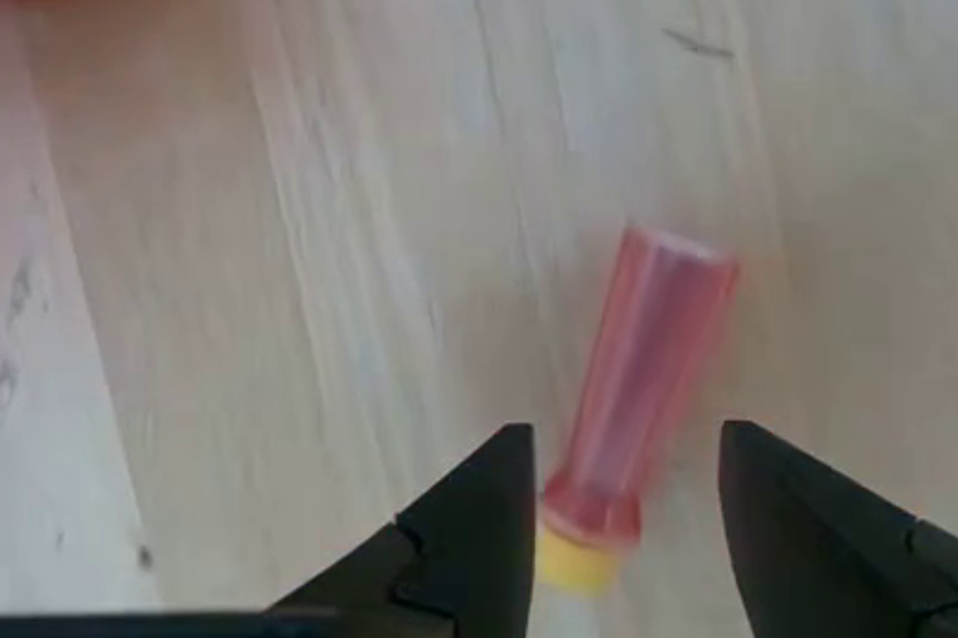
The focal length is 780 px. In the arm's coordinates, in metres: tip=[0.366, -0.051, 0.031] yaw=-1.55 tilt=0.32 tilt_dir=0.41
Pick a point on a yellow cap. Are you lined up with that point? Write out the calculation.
Yellow cap: at (574, 565)
Going straight down, the gripper lands at: (627, 417)
Gap right in the image ≈ -0.010 m
Gap up in the image ≈ -0.026 m
Image right, in the arm's axes = (cos(yaw), sin(yaw)) = (cos(-1.55), sin(-1.55)) = (0.021, -1.000)
Image up, in the arm's axes = (-sin(yaw), cos(yaw)) = (1.000, 0.021)
Move = gap right × image right + gap up × image up = -0.010 × (0.021, -1.000) + (-0.026) × (1.000, 0.021) = (-0.026, 0.009) m
Goal = tip + move = (0.366, -0.051) + (-0.026, 0.009) = (0.340, -0.042) m
Length of the move = √((-0.026)² + 0.009²) = 0.028 m
Lined up (within 0.02 m)? 0.028 ≥ 0.02, so no
